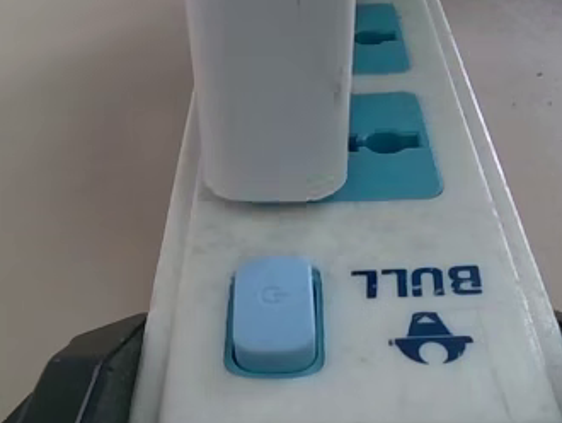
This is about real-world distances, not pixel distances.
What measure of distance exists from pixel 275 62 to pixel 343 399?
0.149ft

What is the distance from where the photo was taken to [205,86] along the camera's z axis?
96 mm

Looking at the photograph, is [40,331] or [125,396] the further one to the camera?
[40,331]

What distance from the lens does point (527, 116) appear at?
0.574 feet

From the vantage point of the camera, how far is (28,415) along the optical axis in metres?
0.07

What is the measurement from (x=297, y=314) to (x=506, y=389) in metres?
0.03

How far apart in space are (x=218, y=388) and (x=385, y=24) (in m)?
0.10

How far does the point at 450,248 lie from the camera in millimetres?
100

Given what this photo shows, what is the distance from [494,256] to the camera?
9.7cm

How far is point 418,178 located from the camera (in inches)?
4.42

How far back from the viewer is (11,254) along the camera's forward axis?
0.14 m

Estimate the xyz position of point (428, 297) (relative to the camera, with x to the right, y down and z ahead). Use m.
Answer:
(0.020, 0.012, 0.093)

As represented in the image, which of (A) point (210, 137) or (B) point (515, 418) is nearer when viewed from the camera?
(B) point (515, 418)

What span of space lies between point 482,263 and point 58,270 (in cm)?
8.5

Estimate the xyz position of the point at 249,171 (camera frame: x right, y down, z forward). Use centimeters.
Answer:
(-0.5, -0.6, 10.3)

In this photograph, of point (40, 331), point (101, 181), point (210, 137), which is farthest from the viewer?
point (101, 181)

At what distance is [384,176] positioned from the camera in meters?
0.11

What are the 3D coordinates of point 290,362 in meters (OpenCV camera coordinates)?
(0.001, 0.019, 0.083)

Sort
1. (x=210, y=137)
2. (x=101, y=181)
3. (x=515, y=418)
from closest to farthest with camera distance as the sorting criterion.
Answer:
(x=515, y=418)
(x=210, y=137)
(x=101, y=181)

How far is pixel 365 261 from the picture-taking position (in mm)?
99

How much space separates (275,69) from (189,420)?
1.88 inches
